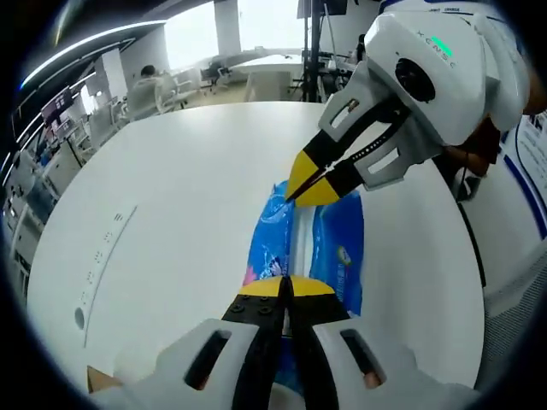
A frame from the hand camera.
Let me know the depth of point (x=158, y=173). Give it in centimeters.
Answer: 29.3
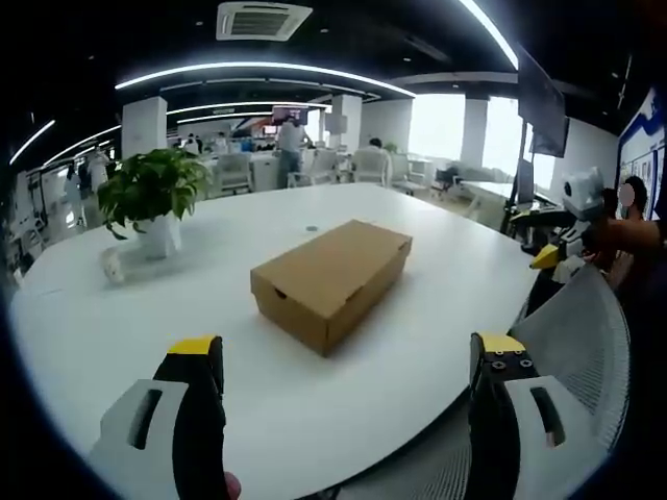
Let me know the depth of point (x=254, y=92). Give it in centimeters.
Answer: 494.9
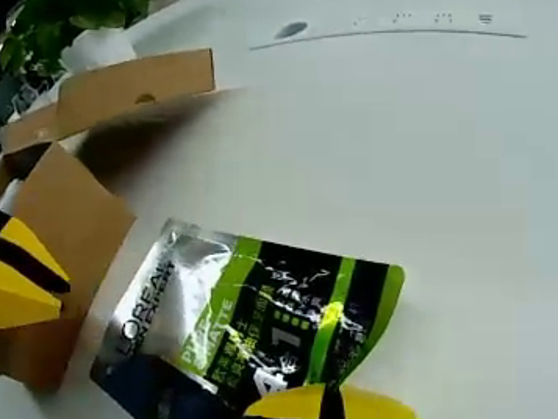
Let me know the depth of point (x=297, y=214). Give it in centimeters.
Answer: 17.8
